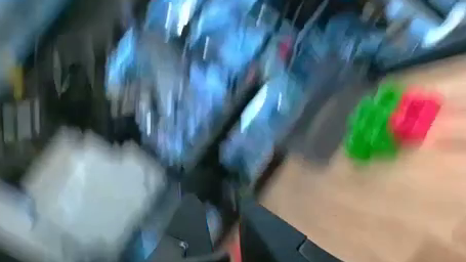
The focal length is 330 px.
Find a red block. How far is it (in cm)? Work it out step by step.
Location: (418, 107)
Edges: (400, 142), (425, 93)
Apparent size = sqrt((425 - 400)**2 + (142 - 93)**2) = 55 px
Actual size ~ 6.8 cm
Depth = focal length * actual size / apparent size = 330 * 6.8 / 55 = 40.8 cm
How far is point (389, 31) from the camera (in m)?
3.02
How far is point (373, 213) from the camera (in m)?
0.39
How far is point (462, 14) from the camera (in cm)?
216.3
